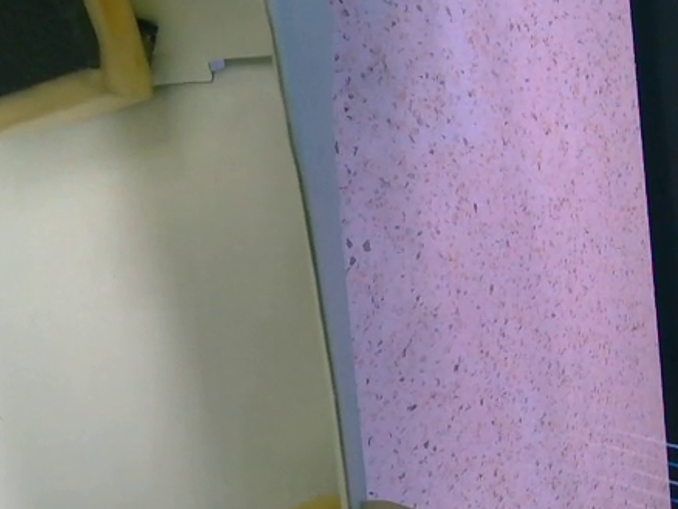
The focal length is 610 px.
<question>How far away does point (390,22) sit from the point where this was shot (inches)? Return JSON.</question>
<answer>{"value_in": 9.2}</answer>
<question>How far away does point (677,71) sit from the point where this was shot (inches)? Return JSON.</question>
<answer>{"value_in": 15.2}</answer>
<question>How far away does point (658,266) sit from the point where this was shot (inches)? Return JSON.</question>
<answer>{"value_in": 16.9}</answer>
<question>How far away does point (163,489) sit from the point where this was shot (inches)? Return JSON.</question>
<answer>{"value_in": 5.1}</answer>
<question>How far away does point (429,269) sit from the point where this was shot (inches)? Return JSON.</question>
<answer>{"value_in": 9.9}</answer>
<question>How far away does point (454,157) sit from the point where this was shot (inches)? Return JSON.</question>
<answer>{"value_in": 10.3}</answer>
